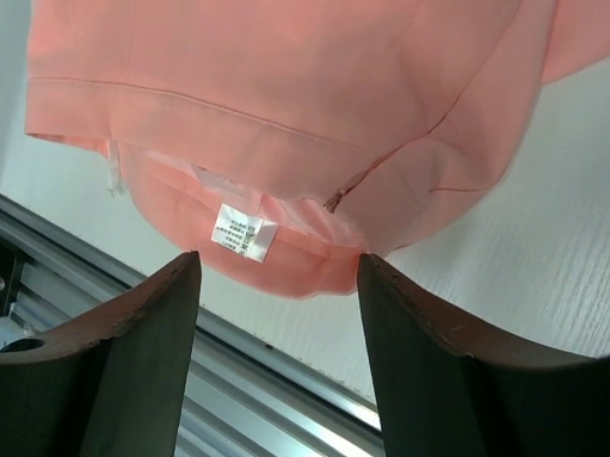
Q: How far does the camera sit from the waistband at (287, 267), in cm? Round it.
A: 31
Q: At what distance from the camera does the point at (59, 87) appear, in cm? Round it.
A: 33
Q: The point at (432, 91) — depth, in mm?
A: 274
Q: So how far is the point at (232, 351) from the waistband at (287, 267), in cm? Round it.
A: 9
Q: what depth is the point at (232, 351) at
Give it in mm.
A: 353
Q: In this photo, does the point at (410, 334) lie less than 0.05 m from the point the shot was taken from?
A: no
